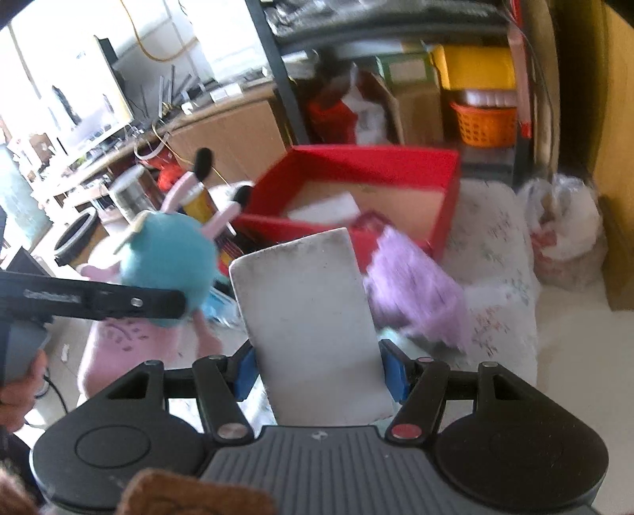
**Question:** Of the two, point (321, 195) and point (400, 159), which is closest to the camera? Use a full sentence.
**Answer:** Out of point (321, 195) and point (400, 159), closest to the camera is point (400, 159).

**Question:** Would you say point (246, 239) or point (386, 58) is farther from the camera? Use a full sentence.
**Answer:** Of point (246, 239) and point (386, 58), the more distant from the viewpoint is point (386, 58).

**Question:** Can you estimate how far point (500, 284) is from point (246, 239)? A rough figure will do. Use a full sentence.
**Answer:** The 3D distance between point (246, 239) and point (500, 284) comes to 312 mm.

